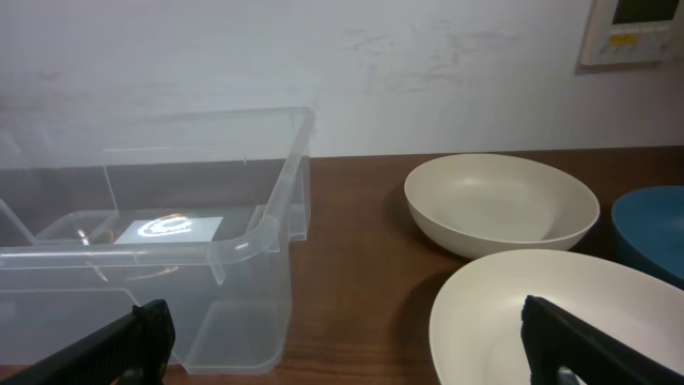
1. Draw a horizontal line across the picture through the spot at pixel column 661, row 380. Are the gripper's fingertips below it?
no
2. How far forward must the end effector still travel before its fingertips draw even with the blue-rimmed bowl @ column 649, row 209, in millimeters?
255 mm
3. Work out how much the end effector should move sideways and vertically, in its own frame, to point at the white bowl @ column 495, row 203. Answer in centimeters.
right by 20.1 cm, down by 13.0 cm
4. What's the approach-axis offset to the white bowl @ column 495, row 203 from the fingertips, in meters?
0.332 m
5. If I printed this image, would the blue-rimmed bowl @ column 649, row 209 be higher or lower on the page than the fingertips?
higher
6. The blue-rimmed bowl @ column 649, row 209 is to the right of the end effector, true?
yes
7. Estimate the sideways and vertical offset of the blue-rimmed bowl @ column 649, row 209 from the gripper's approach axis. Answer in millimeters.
right by 328 mm, down by 98 mm
